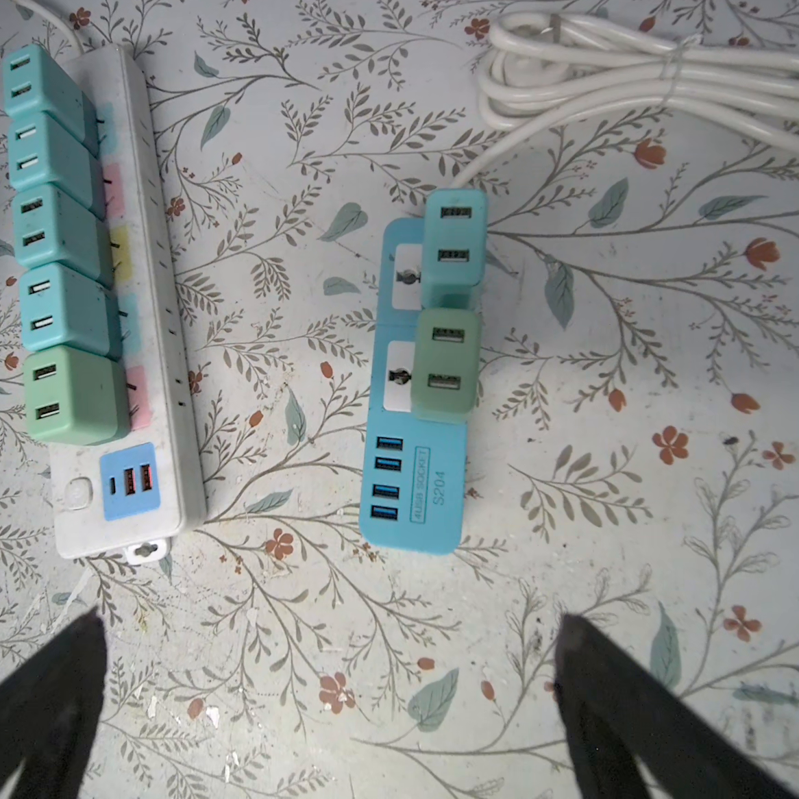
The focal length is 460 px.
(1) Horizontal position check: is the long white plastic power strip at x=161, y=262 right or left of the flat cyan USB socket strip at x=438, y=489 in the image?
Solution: left
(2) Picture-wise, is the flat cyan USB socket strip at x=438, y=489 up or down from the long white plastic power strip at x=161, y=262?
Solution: down
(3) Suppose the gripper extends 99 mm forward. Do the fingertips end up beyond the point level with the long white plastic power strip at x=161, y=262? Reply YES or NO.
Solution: NO.
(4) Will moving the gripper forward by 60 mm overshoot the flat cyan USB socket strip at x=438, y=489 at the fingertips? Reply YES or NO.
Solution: NO.
